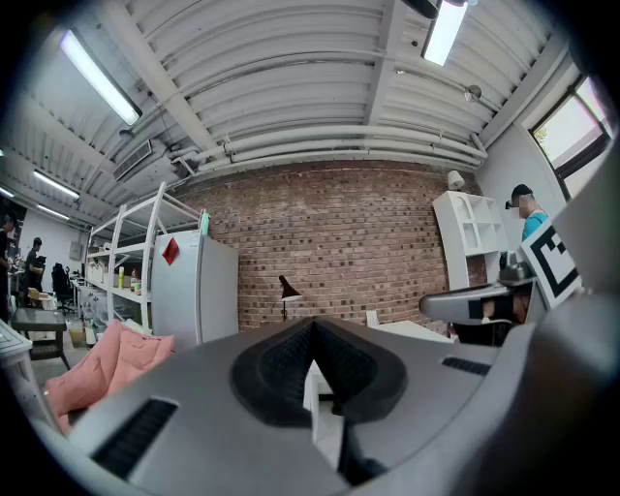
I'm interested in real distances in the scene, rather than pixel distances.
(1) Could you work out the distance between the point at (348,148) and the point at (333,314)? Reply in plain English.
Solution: The vector from the point at (348,148) to the point at (333,314) has a length of 1.73 metres.
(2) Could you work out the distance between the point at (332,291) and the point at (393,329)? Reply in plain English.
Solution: The vector from the point at (332,291) to the point at (393,329) has a length of 0.60 metres.
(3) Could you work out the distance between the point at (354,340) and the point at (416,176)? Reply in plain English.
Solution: The vector from the point at (354,340) to the point at (416,176) has a length of 2.18 metres.
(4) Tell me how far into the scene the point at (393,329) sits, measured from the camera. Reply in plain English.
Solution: The point at (393,329) appears at a camera distance of 0.97 metres.
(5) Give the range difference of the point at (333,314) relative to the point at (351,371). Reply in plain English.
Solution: Taking the point at (351,371) as the reference, the point at (333,314) is farther away by 1.15 metres.
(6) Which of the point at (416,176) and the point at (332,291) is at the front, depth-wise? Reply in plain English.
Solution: Of the point at (332,291) and the point at (416,176), the one nearer the lens is the point at (332,291).
